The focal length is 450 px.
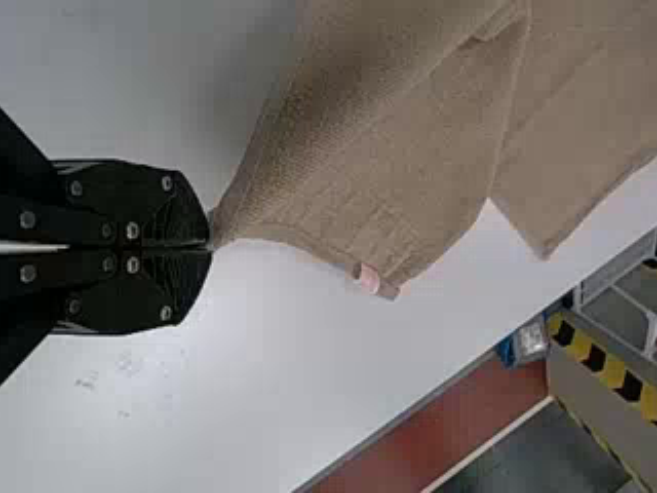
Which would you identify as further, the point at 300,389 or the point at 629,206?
the point at 629,206

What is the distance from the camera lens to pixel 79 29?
0.831 ft

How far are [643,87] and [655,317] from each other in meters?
1.643

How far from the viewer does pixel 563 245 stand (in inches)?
21.31

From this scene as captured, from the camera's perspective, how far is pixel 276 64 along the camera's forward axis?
0.991 feet

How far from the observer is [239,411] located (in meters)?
0.453

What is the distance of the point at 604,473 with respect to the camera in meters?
4.171

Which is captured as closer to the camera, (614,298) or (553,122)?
(553,122)

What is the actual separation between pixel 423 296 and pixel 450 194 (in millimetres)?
127

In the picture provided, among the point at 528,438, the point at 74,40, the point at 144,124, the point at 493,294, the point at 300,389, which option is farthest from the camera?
the point at 528,438

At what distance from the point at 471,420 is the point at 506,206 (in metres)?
2.385

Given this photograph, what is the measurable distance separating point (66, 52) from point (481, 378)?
241.7 centimetres

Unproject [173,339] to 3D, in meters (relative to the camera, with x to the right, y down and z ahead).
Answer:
(-0.128, 0.078, 0.380)

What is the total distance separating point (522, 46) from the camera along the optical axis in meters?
0.349

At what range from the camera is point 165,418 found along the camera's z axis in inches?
16.48

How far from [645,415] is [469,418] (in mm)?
908

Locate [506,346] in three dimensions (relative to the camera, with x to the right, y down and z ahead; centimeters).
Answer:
(87.2, 48.9, 212.9)

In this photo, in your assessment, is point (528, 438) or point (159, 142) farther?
point (528, 438)

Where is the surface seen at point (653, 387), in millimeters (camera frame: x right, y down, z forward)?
(1425, 617, 1843)

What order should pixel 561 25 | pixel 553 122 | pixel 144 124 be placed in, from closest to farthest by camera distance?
pixel 144 124
pixel 561 25
pixel 553 122

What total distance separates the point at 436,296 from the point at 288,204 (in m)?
0.224

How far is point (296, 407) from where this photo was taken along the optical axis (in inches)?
19.21

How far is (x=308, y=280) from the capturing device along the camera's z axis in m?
0.406
